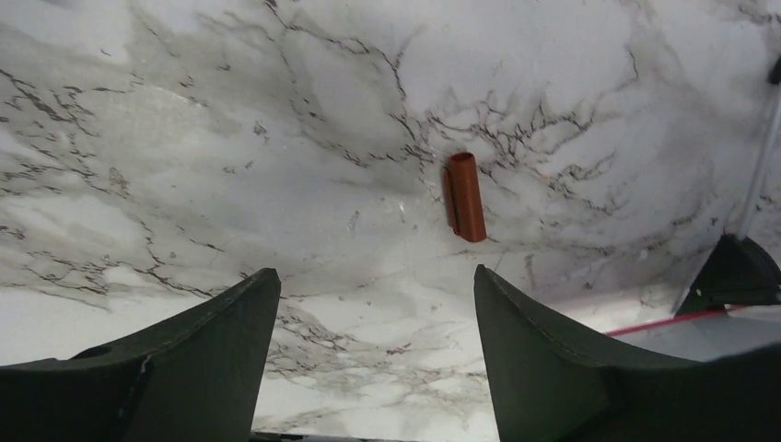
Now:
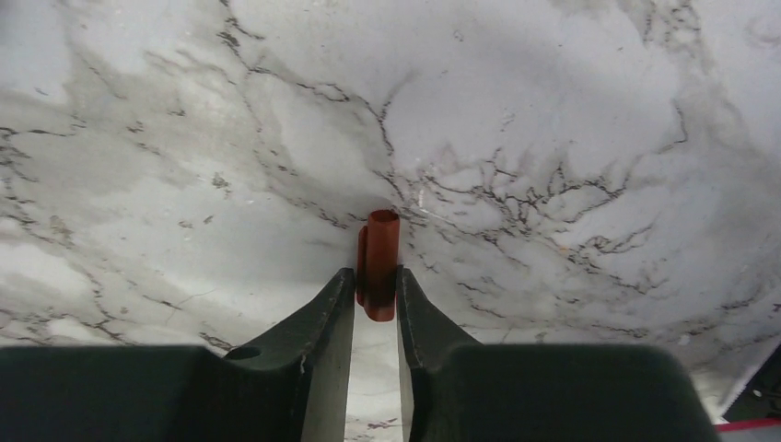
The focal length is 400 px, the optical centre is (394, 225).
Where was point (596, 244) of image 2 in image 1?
[571, 172]
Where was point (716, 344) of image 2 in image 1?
[669, 257]
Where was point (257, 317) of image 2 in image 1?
[290, 255]
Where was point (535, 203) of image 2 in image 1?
[521, 138]
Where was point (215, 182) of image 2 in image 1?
[255, 130]
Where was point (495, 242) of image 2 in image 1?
[489, 174]
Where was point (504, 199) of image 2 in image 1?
[496, 135]
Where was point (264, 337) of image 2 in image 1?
on the gripper
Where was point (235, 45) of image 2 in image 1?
[273, 6]
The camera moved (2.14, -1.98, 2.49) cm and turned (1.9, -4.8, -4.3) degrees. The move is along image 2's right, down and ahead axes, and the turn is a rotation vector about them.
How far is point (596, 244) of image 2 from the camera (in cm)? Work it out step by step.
Same point in image 1: (571, 172)
Lens distortion: small
With the camera's turn undone = (571, 172) rotated by (-1.9, 4.8, 4.3) degrees = (615, 199)
Disparity in y = 199 - 244 = -45 px
Pixels from centre = 199 - 225 = -26 px
Depth = (focal length · move down - pixels from centre · move ahead) / disparity = (400 · (-1.98) - (-26) · 2.49) / (-45) = (-792 - (-64.74)) / (-45) = -727.26 / (-45) = 16.2 cm
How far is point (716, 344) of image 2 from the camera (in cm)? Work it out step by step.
Same point in image 1: (669, 257)
Lens distortion: small
With the camera's turn undone = (669, 257) rotated by (-1.9, 4.8, 4.3) degrees = (719, 296)
Disparity in y = 296 - 344 = -48 px
Pixels from centre = 296 - 225 = 71 px
Depth = (focal length · move down - pixels from centre · move ahead) / disparity = (400 · (-1.98) - 71 · 2.49) / (-48) = (-792 - 176.79) / (-48) = -968.79 / (-48) = 20.2 cm
